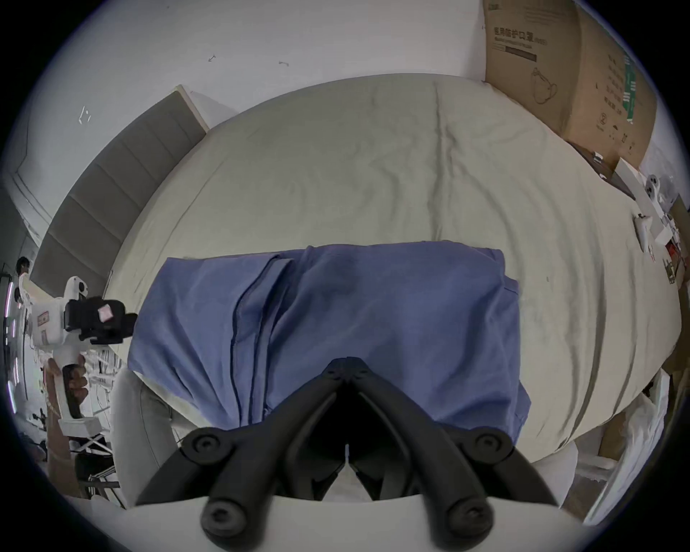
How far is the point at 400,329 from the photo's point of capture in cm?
13.1

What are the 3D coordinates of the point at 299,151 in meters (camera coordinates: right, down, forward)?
(-0.083, -0.228, 0.321)

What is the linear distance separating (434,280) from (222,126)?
116.0cm

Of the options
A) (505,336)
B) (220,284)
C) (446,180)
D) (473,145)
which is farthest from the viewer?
(473,145)

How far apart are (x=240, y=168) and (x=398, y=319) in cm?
42.4

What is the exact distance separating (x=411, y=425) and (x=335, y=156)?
0.332 meters

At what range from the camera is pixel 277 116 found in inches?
18.98

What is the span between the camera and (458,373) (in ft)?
0.369

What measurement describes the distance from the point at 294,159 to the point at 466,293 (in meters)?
0.331

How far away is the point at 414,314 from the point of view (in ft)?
0.437

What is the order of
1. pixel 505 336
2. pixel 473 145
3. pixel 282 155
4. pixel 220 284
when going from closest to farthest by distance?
pixel 505 336
pixel 220 284
pixel 473 145
pixel 282 155

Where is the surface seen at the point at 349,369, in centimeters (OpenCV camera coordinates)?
(0.2, 4.3, 8.7)

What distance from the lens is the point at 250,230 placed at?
249 millimetres

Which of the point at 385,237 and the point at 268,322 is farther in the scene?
the point at 385,237

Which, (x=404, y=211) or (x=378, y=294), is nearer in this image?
(x=378, y=294)

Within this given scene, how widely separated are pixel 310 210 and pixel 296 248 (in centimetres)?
5.6

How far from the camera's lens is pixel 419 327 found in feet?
0.423

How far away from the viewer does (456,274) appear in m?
0.134

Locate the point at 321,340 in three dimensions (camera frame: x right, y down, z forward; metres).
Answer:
(-0.017, 0.046, 0.141)

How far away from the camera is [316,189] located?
25.4 centimetres

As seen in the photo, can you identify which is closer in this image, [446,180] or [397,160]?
[446,180]

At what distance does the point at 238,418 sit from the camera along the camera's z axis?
0.426 ft

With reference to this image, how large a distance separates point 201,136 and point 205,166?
707mm
